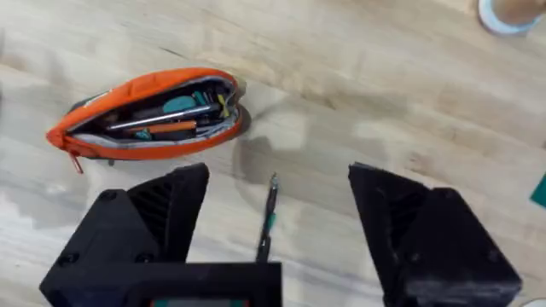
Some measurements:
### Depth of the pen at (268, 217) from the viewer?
Estimated at 43.8 cm.

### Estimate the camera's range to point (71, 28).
Depth: 41.2 cm.

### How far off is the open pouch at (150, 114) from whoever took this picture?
Around 39.3 cm.

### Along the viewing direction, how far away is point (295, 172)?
Somewhere near 43.8 cm.

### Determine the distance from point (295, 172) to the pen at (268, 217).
Somewhere around 7.3 cm.

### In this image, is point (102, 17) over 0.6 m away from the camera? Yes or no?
no

